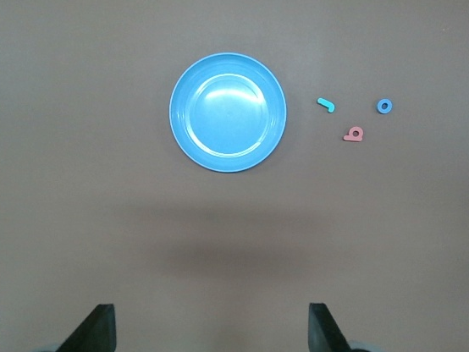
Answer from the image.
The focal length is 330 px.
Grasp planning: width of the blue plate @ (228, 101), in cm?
19.7 cm

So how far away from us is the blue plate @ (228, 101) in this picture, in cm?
56.6 cm

